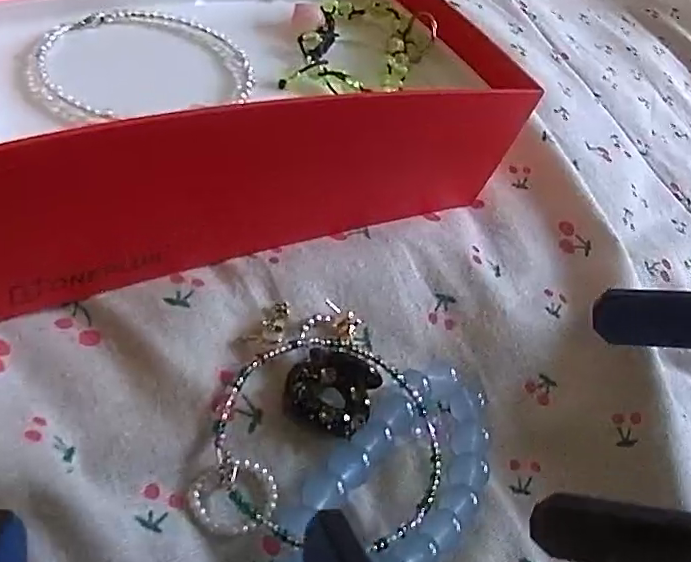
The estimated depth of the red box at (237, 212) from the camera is 158 mm.
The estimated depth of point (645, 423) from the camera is 183 mm.
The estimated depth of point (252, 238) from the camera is 173 mm.
